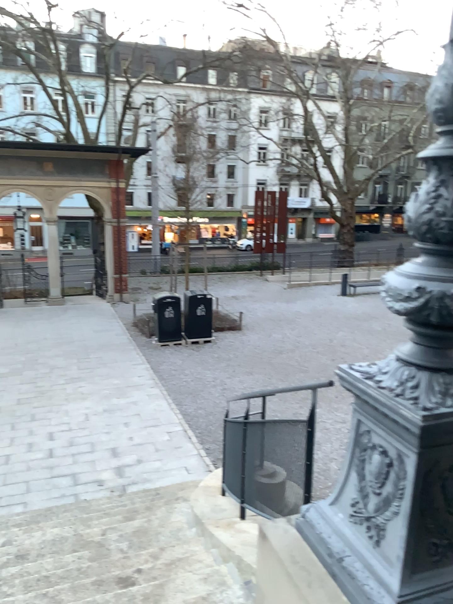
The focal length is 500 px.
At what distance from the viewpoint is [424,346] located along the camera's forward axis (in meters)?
1.69

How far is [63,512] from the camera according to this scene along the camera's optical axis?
4945 millimetres

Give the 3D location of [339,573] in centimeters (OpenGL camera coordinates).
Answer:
(41, -101, -181)

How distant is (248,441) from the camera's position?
3605mm

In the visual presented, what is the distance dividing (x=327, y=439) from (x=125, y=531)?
6.21ft

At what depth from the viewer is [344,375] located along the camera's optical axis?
190 centimetres

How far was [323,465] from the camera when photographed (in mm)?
2898

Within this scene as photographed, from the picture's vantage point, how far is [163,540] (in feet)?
12.0

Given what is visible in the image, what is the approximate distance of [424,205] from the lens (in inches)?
62.6

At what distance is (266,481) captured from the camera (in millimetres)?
3188

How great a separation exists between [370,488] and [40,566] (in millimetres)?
2589

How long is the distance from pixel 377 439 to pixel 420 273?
61cm

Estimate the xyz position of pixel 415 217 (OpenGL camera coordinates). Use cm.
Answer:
(61, 25, -159)

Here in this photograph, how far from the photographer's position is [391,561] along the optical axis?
1.64m

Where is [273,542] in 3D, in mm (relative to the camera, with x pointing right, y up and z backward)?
(201, -1033, -2080)
